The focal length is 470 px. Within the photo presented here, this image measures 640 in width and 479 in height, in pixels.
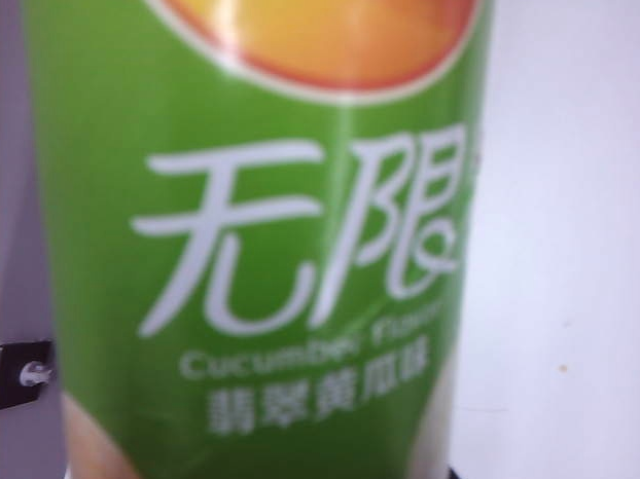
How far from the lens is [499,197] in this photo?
0.848 ft

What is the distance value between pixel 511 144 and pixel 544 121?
22mm

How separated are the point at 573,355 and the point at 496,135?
0.411ft

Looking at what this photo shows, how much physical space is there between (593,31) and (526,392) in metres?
0.21

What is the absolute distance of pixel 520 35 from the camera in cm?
27.4

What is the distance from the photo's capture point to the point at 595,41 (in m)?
0.27

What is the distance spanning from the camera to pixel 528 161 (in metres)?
0.26

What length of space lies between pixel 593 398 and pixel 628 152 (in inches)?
5.18

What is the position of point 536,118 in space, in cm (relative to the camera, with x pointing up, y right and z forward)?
(6.8, 12.2, 26.2)

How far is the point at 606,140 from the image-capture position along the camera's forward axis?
0.25m

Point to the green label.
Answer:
(259, 197)

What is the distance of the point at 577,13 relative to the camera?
0.886 ft

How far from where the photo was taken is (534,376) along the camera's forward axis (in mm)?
238

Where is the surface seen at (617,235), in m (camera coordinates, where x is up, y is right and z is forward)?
(0.002, 0.156, 0.244)

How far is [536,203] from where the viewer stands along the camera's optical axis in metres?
0.25
